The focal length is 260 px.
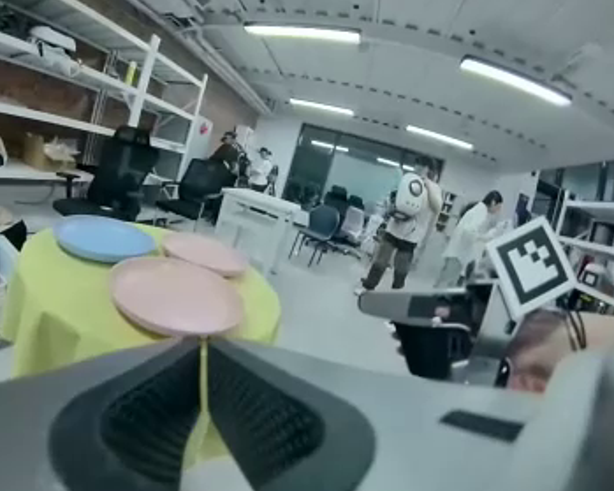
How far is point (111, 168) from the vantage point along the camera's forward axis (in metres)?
1.58

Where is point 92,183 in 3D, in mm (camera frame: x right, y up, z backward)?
(-1598, 450, -1529)

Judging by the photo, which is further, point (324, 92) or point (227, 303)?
point (324, 92)

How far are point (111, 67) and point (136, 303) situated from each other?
9.210 feet

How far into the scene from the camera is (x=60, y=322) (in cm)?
25.4

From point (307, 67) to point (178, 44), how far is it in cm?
207.1

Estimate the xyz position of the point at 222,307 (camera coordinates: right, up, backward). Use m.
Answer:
(-0.149, -0.117, -0.473)

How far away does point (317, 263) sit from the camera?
3.87 metres

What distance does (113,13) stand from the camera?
1550 mm

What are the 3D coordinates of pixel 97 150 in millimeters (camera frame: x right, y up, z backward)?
(-2054, 954, -1989)

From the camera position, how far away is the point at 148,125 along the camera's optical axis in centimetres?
267.0

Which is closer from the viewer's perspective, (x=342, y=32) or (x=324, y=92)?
(x=342, y=32)

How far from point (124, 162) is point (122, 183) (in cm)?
17.9

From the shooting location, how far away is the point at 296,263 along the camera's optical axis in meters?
3.58

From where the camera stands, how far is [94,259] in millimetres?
401

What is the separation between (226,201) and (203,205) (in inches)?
15.55

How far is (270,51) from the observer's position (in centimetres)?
342.6

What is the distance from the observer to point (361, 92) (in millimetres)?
4324

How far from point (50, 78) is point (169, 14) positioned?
1683mm

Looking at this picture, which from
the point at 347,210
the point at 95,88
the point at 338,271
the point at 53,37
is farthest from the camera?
the point at 347,210

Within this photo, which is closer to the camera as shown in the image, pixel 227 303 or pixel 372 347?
pixel 227 303

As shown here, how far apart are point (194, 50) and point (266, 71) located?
167.8 cm

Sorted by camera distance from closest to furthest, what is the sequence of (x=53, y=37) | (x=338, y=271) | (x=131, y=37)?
(x=53, y=37), (x=131, y=37), (x=338, y=271)
